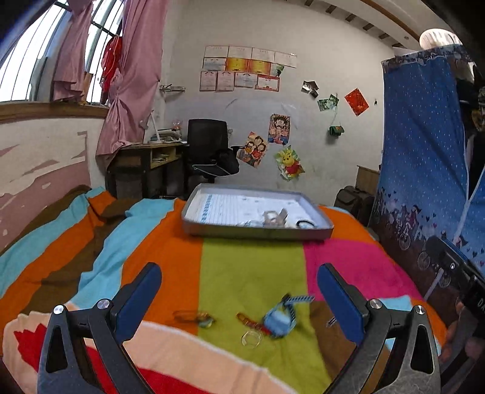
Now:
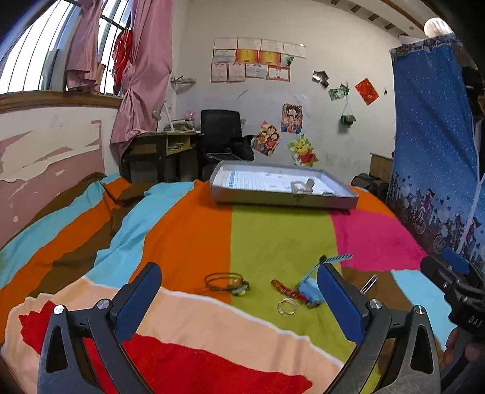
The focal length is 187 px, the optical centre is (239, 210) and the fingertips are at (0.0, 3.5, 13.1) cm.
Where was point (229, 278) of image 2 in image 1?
[197, 311]
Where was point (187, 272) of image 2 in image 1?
[159, 303]
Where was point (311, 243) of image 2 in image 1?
[279, 278]
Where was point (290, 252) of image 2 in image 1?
[257, 288]
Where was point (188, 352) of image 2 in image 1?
[159, 376]
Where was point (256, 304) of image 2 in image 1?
[221, 336]
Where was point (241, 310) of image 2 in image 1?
[206, 341]
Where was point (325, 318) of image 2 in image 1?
[288, 348]
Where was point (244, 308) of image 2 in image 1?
[209, 339]
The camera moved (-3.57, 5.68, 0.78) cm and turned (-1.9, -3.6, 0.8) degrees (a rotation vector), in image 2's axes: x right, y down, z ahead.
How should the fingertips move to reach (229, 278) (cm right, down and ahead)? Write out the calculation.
In image 1: (197, 311)
Lens distortion: too large to triangulate
Depth ≈ 28.6 cm
Right of the camera ≈ -1.6 cm
Down from the camera ≈ 10.8 cm
Offset = (right, down, depth) − fingertips = (-1.6, 10.8, 28.6) − (0.0, 3.5, 13.1) = (-1.6, 7.3, 15.5) cm
Between the fingers? no
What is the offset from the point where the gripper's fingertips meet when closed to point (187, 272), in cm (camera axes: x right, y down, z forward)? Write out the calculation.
In image 1: (159, 303)
Lens distortion: too large to triangulate
Depth ≈ 27.5 cm
Right of the camera ≈ -8.3 cm
Down from the camera ≈ 9.7 cm
Offset = (right, down, depth) − fingertips = (-8.3, 9.7, 27.5) − (0.0, 3.5, 13.1) = (-8.3, 6.2, 14.4) cm
Between the fingers? no
